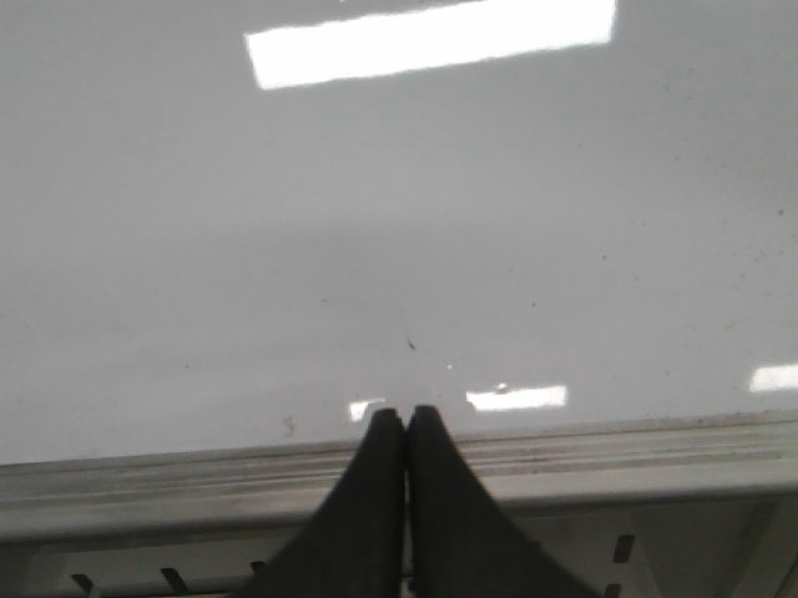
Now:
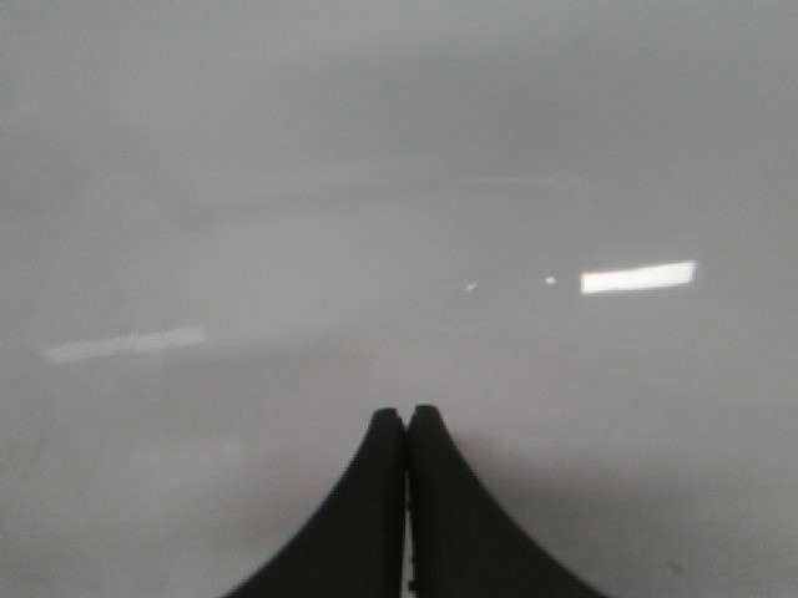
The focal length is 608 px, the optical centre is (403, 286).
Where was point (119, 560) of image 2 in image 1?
out of view
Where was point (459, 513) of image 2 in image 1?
on the gripper
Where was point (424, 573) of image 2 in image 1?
on the gripper
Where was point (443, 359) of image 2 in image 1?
[206, 169]
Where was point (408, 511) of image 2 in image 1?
on the gripper
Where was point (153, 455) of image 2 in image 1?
out of view
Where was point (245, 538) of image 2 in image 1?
out of view
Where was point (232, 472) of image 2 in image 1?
out of view
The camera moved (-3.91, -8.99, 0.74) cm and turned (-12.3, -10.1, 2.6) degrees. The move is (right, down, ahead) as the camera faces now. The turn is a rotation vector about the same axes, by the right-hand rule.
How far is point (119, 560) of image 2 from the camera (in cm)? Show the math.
Match in image 1: out of view, so can't triangulate
Estimated depth ≈ 19.1 cm
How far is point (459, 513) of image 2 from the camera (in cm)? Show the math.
Match in image 1: it moves with the camera, so can't triangulate
Estimated depth ≈ 7.7 cm
